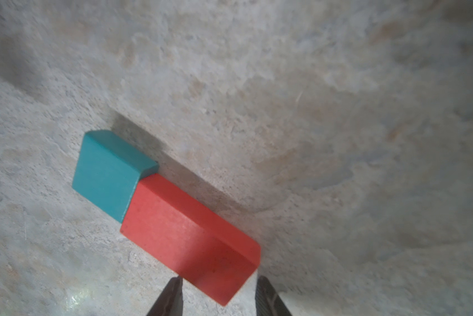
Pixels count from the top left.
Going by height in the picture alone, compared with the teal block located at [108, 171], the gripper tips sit lower.
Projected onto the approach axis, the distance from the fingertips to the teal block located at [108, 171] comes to 1.2 cm.
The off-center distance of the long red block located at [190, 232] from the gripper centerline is 1.3 cm left.
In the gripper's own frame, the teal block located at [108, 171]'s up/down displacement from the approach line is 5.2 cm up.
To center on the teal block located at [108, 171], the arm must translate left.
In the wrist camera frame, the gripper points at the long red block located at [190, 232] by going up.
